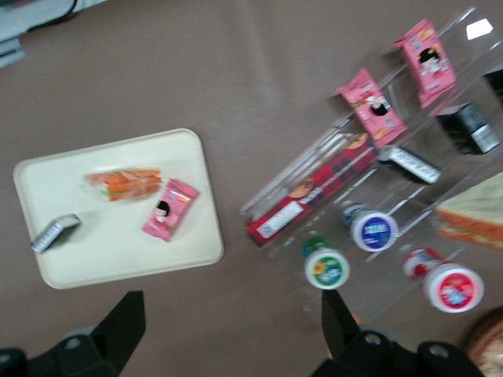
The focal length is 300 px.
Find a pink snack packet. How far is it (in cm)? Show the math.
Position in the image: (362, 93)
Opposite edges: (352, 80), (392, 138)
Size in pixels = sqrt((392 - 352)**2 + (138 - 80)**2) = 70 px
Physical size ~ 11.6 cm
Depth = focal length * physical size / size in pixels = 300 * 11.6 / 70 = 49.7 cm
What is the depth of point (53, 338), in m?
0.637
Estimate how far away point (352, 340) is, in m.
0.099
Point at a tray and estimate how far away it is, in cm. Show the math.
Position in the image: (108, 249)
Opposite edges: (104, 145), (131, 276)
Size in pixels = sqrt((131 - 104)**2 + (276 - 145)**2) = 134 px
Physical size ~ 26.7 cm
Depth = focal length * physical size / size in pixels = 300 * 26.7 / 134 = 59.8 cm
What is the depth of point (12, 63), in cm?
57.2
